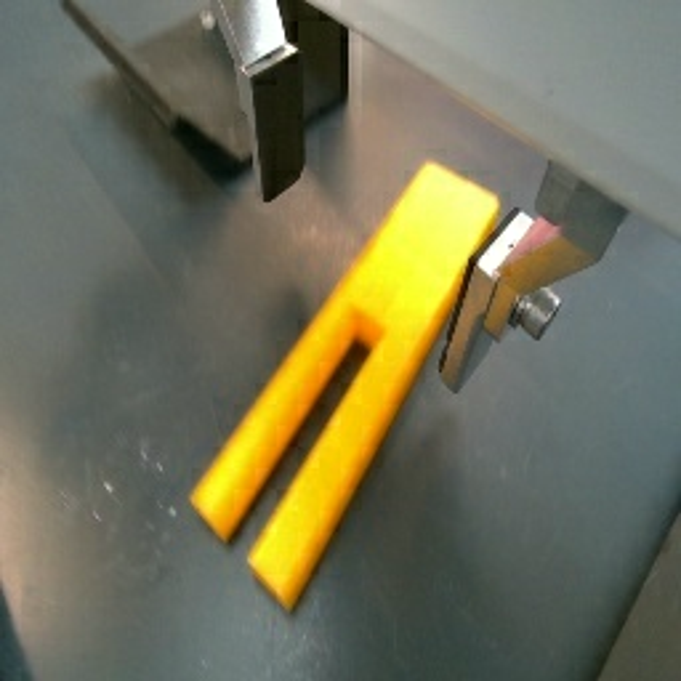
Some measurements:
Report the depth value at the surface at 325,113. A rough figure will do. 9 inches
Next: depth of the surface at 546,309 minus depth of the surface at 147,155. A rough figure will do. -5 inches
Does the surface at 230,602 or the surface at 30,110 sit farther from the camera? the surface at 30,110
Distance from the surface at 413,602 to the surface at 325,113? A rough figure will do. 8 inches
